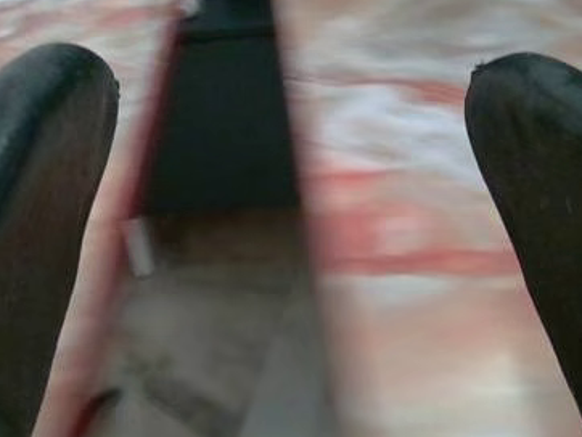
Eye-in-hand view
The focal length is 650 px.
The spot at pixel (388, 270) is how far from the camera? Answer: It's roughly 24.7 centimetres from the lens.
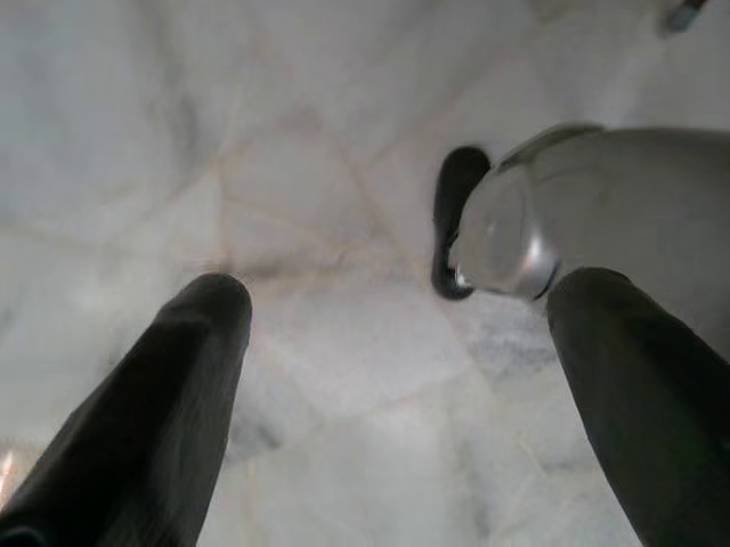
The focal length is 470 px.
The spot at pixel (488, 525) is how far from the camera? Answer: It's roughly 64.4 centimetres from the lens.
